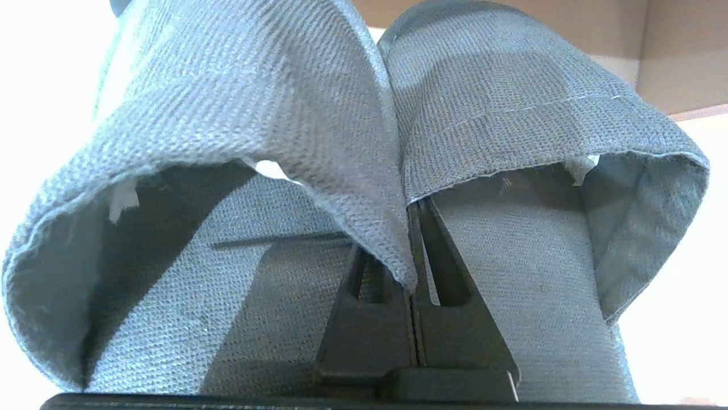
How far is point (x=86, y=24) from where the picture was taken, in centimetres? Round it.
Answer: Close to 44 cm.
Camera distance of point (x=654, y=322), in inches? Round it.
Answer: It's about 23 in away.
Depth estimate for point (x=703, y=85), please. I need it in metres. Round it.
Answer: Around 0.37 m.
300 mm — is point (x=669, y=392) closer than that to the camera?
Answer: no
